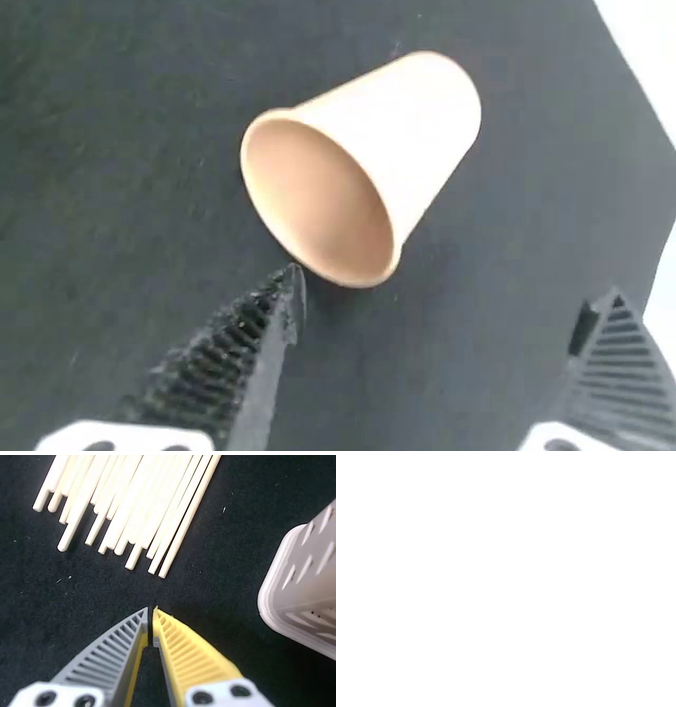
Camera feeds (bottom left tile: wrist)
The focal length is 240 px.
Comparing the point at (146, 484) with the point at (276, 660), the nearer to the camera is the point at (276, 660).
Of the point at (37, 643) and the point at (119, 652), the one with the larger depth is the point at (37, 643).
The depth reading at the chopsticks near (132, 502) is 16.6 cm.
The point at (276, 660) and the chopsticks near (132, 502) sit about 13.6 cm from each other.
